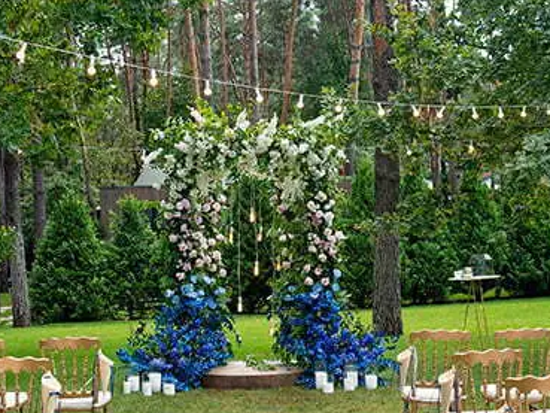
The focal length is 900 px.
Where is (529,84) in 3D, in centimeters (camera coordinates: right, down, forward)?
(288, -138, 1042)

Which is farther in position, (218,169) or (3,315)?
(3,315)

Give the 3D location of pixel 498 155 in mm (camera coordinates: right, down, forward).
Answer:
(2755, -616, 11291)

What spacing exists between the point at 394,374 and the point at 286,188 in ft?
8.29

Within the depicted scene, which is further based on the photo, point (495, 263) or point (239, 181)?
point (495, 263)

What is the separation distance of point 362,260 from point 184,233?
856 centimetres

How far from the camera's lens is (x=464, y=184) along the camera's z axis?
13.9 metres

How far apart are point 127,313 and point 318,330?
7890mm

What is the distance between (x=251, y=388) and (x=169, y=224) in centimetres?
202

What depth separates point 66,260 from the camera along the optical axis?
16.5 m

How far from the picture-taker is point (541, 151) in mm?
9487

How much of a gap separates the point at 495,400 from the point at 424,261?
12.7m

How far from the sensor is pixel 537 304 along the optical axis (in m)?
17.5

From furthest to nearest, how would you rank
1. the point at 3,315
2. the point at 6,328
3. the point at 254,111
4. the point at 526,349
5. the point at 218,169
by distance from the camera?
the point at 254,111, the point at 3,315, the point at 6,328, the point at 526,349, the point at 218,169

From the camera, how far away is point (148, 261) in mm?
16832

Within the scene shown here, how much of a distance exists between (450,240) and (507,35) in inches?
337

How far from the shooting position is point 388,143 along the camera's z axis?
11.3 meters

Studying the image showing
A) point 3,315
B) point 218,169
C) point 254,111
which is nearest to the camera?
point 218,169

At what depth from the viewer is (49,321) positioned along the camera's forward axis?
16.5 meters

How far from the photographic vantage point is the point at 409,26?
37.5ft

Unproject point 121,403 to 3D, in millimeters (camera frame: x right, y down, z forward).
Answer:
(-1574, 2018, 9063)

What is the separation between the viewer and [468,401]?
23.9 feet

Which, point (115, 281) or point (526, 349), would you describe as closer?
point (526, 349)
